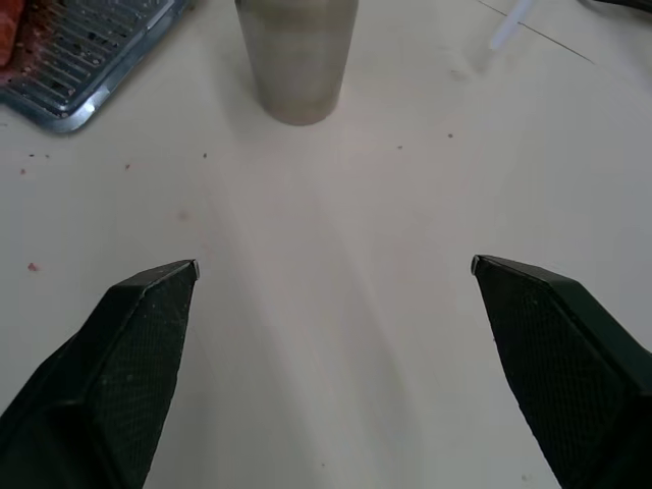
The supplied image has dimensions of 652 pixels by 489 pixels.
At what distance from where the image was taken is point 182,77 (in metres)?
0.245

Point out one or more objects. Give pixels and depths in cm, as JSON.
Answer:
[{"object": "cup", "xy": [295, 60], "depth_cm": 18.9}]

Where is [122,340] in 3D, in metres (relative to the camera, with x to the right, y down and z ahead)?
(-0.031, 0.015, 0.064)

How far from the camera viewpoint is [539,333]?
0.243 ft

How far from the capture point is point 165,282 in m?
0.081

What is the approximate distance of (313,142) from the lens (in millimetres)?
230

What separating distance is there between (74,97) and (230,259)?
13.9 centimetres

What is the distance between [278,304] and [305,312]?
0.044ft

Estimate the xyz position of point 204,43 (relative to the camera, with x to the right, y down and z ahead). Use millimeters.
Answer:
(-74, -131, 255)

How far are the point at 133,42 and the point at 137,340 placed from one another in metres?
0.245

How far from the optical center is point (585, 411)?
63 mm

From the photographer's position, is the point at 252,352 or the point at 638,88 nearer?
the point at 252,352

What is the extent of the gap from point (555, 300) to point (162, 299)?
0.242 feet

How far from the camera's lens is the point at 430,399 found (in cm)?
17.2

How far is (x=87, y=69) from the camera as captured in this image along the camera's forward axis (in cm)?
23.8

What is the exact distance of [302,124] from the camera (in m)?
0.233

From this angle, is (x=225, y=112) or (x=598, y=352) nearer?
(x=598, y=352)

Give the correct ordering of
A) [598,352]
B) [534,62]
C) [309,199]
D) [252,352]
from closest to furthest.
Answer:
[598,352], [252,352], [309,199], [534,62]
